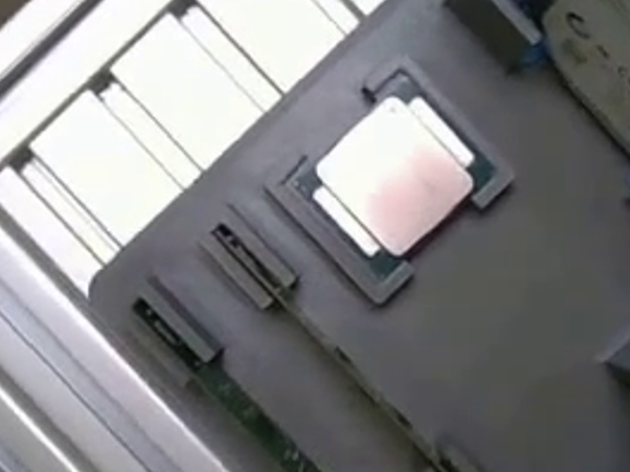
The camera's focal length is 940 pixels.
(1) Q: distance between the ribbed aluminium table at (15, 356) and the spot at (363, 20)? (Unit: m)
Solution: 0.173
(2) depth from camera for the ram at (304, 418)
(Unit: m)
Solution: 0.326
(3) At what distance from the camera does the grey fixture tray at (561, 332) appear? (Unit: m)
Solution: 0.328
(4) I want to know how far the spot at (36, 20) is from the camera. (Unit: m)
Solution: 0.340
(5) Estimate the distance between the camera and the spot at (566, 358). (Unit: m)
Solution: 0.327
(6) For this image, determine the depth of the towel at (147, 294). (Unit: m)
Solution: Not in frame
